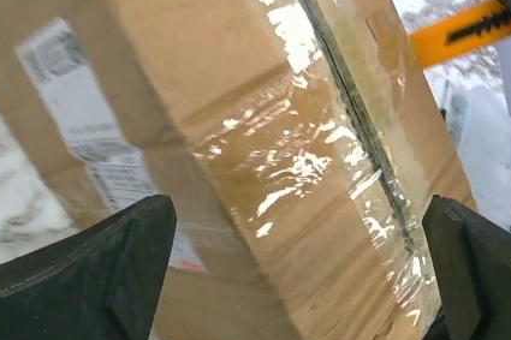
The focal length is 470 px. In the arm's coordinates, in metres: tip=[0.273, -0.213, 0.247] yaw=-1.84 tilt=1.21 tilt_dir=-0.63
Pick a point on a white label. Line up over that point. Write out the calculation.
White label: pixel (54, 60)
Going straight down, the gripper lands at: (248, 211)
Gap right in the picture ~ -0.053 m
Gap up in the picture ~ 0.065 m
Picture right, in the arm's axes = (cos(yaw), sin(yaw)) = (cos(-1.84), sin(-1.84)) = (-0.266, -0.964)
Picture up, in the arm's axes = (-sin(yaw), cos(yaw)) = (0.964, -0.266)
Move = gap right * picture right + gap up * picture up = -0.053 * (-0.266, -0.964) + 0.065 * (0.964, -0.266) = (0.077, 0.034) m
Goal = tip + move = (0.273, -0.213) + (0.077, 0.034) = (0.350, -0.179) m
Distance to move = sqrt(0.077**2 + 0.034**2) = 0.084 m
Lined up already (within 0.02 m)? 0.084 >= 0.02, so no
